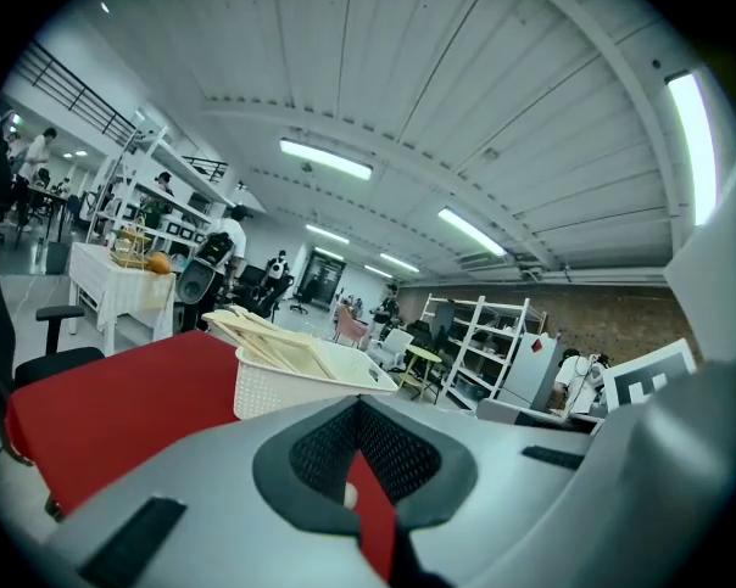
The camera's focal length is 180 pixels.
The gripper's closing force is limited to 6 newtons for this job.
Point (201, 415) is how far from the camera? Reply in plain English.
Answer: I'd say 0.8ft.
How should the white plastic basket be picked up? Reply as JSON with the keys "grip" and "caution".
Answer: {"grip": "Hold it firmly by the rim", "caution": "Keep it level so the things sticking out of the top don't fall"}
Depth of the basket at (291, 385) from the viewer? Reply in plain English.
Answer: The basket at (291, 385) sits about 1.0ft away.
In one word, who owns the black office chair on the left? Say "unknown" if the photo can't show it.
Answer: Unknown
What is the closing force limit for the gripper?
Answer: 6 newtons
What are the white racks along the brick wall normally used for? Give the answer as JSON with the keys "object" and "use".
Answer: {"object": "shelving rack", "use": "storing and organising items"}
How far is point (358, 208) from me, looking through this camera? Reply in plain English.
Answer: It's roughly 12.1ft from the lens.
